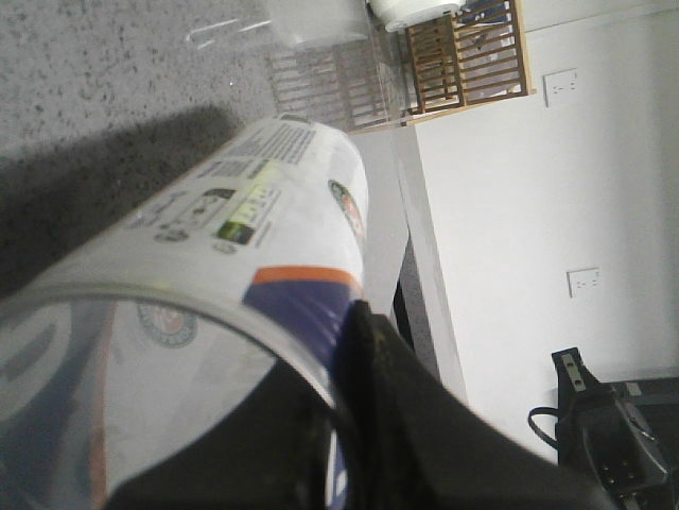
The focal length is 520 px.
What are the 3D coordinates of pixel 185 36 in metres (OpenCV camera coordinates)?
(-0.068, -0.086, 0.230)

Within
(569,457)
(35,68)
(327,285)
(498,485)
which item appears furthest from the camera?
(569,457)

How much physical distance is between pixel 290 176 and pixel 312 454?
0.351 feet

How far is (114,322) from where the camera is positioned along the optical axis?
15.4cm

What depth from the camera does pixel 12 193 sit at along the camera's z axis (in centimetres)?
13.5

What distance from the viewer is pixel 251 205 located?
0.450 feet

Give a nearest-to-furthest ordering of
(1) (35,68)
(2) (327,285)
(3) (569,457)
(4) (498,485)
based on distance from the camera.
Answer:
(4) (498,485) < (2) (327,285) < (1) (35,68) < (3) (569,457)

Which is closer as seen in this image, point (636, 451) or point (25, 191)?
point (25, 191)

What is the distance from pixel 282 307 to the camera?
0.342 feet

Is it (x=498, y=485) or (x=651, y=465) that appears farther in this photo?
(x=651, y=465)

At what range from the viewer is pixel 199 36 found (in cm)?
24.5

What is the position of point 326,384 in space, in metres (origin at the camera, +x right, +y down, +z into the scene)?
(-0.003, 0.027, 0.093)

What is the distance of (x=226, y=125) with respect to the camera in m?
0.259

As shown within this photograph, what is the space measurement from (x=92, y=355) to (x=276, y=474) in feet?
0.348

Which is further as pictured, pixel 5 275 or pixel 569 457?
pixel 569 457

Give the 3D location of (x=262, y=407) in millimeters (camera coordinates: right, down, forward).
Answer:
(-12, 28, 83)

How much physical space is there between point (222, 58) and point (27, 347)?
18.2cm

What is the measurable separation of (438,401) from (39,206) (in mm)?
120

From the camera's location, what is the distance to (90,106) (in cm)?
16.7

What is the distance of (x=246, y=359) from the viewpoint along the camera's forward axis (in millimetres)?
166

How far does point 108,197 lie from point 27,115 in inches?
1.41

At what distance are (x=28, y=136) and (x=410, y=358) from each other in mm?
117

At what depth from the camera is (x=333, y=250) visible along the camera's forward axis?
136 mm
